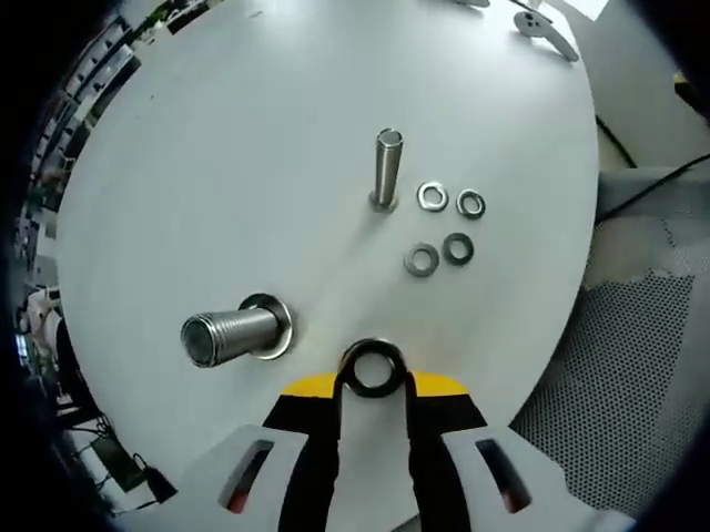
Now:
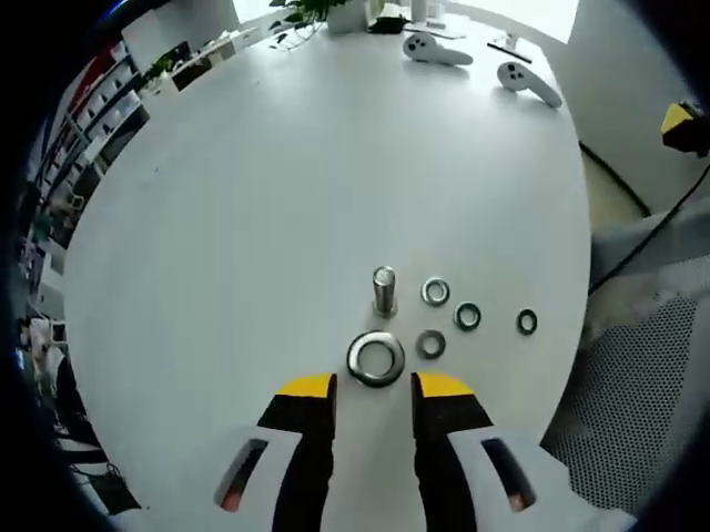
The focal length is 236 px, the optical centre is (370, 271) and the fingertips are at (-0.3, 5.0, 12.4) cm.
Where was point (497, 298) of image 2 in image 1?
[499, 216]
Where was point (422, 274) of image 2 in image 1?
[420, 178]
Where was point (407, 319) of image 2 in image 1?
[402, 226]
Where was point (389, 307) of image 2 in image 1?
[390, 198]
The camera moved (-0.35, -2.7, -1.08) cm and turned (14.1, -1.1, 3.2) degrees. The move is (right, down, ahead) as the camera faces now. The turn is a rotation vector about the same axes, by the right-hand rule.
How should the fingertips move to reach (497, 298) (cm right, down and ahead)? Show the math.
Same point in image 1: (499, 216)
Lens distortion: too large to triangulate
Estimated depth: about 15.1 cm
Right of the camera: about 9.1 cm
Down from the camera: about 2.0 cm
From the fingertips = (right, down, depth) - fingertips = (9.1, 2.0, 15.1) - (-0.3, 5.0, 12.4) = (9.4, -3.0, 2.7) cm
Would the fingertips close on that exact spot? no
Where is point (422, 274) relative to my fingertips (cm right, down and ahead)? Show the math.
Same point in image 1: (420, 178)
Lens distortion: too large to triangulate
Estimated depth: about 16.1 cm
Right of the camera = (x - centre x) * depth / focal length = (422 - 370) * 16.1 / 236 = 3.5 cm
Down from the camera = (y - centre y) * depth / focal length = (274 - 271) * 16.1 / 236 = 0.2 cm
From the fingertips = (right, down, depth) - fingertips = (3.5, 0.2, 16.1) - (-0.3, 5.0, 12.4) = (3.8, -4.8, 3.7) cm
Would the fingertips close on that exact spot? no
